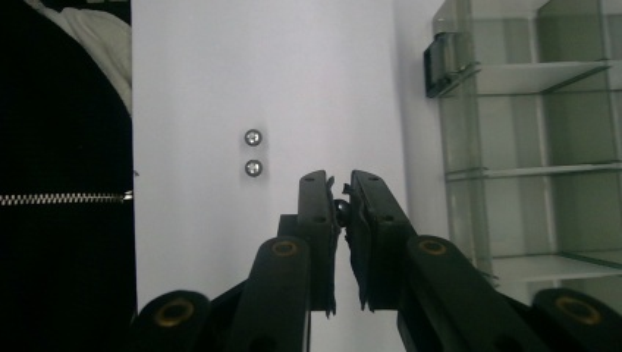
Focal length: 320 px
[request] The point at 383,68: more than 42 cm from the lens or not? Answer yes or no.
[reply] No.
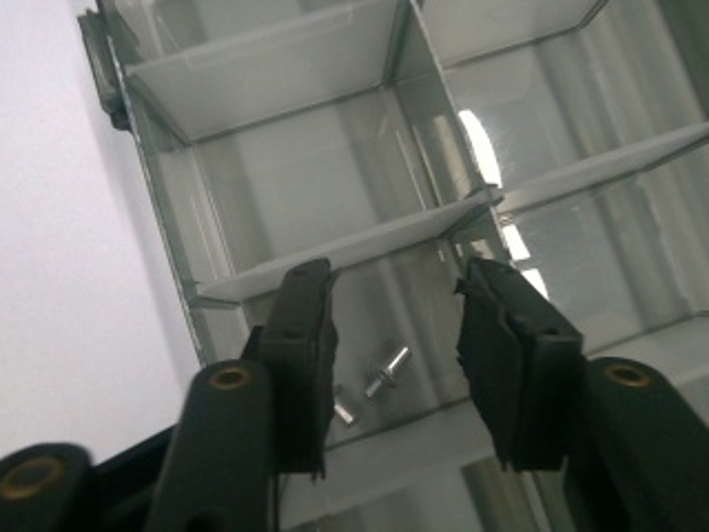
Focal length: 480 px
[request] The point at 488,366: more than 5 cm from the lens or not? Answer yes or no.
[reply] Yes.
